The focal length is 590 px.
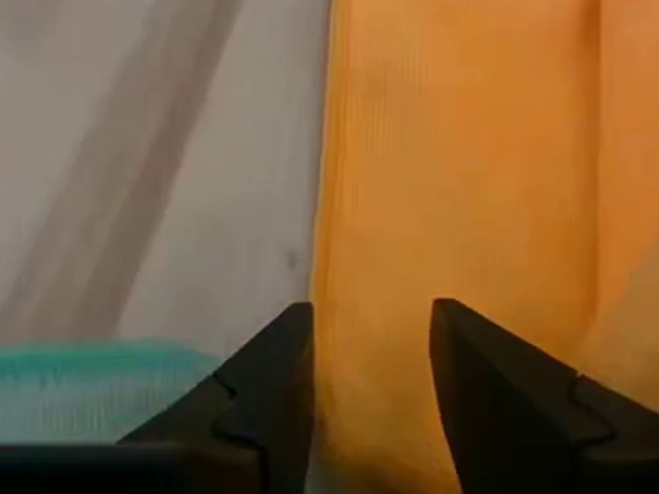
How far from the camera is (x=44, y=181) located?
0.439ft

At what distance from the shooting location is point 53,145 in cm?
13.8

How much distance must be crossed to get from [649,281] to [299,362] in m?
0.089

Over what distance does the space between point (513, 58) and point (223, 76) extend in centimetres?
7.4

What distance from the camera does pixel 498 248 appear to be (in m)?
0.131

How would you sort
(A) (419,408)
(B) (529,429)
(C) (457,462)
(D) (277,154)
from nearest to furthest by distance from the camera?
(B) (529,429) → (C) (457,462) → (A) (419,408) → (D) (277,154)

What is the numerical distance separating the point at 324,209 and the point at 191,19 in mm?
68

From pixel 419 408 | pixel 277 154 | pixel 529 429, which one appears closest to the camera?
pixel 529 429

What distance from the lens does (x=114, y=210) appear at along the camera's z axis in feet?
0.436

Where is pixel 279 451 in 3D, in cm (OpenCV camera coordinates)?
(-0.6, 2.3, 6.7)

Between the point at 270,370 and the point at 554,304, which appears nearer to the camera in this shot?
the point at 270,370

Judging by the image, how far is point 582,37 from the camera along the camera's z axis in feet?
0.496

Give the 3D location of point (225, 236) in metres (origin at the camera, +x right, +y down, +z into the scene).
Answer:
(-0.024, -0.003, 0.133)

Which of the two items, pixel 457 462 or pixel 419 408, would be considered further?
pixel 419 408

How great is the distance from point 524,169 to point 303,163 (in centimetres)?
5.2

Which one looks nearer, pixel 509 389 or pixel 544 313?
pixel 509 389

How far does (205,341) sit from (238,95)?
0.207ft

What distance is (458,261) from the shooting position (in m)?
0.130

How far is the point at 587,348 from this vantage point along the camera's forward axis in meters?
0.125

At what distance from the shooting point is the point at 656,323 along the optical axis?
12.5cm

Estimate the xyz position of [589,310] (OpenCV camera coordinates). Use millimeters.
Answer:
(56, 14, 129)

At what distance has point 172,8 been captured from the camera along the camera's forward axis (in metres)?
0.156

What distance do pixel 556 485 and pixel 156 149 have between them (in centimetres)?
11.2
